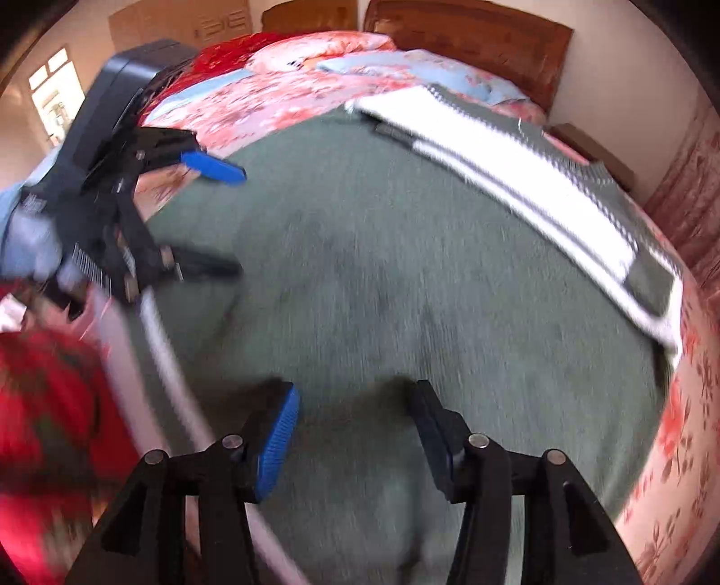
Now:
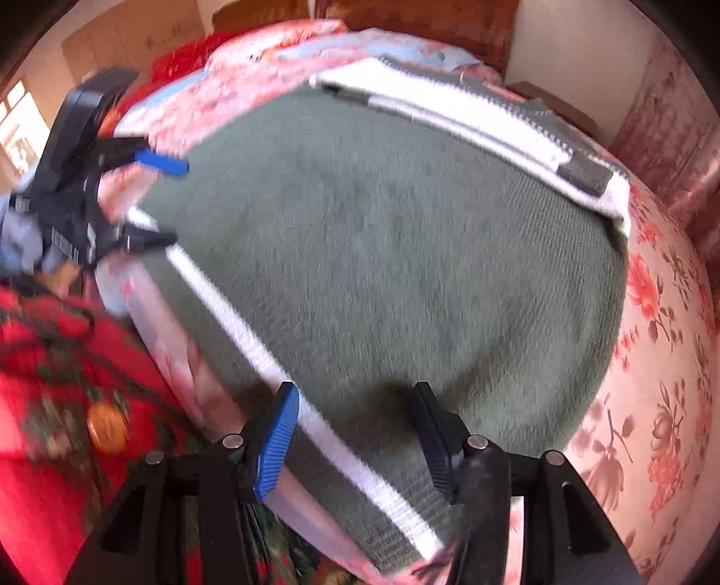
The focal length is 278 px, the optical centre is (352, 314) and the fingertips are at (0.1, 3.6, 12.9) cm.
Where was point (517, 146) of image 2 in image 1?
[584, 241]
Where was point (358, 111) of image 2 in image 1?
[398, 155]
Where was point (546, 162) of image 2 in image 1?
[612, 268]
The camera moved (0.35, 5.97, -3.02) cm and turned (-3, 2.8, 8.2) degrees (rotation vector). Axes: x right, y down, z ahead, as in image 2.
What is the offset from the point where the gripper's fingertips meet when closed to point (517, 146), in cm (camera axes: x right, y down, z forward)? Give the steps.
In image 1: (584, 241)
Lens distortion: too large to triangulate
Estimated depth ≈ 18.2 cm
Right of the camera ≈ 14.8 cm
Down from the camera ≈ -15.0 cm
From the fingertips = (right, down, depth) − fingertips = (14.8, -15.0, 18.2) − (0.1, 3.6, 12.9) = (14.7, -18.6, 5.3) cm
Is that point where the fingertips would close? no
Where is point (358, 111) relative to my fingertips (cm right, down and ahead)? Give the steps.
In image 1: (398, 155)
Lens distortion: too large to triangulate
Estimated depth ≈ 20.9 cm
Right of the camera ≈ 0.6 cm
Down from the camera ≈ -18.9 cm
From the fingertips = (right, down, depth) − fingertips = (0.6, -18.9, 20.9) − (0.1, 3.6, 12.9) = (0.5, -22.5, 8.0) cm
Is that point where the fingertips would close? no
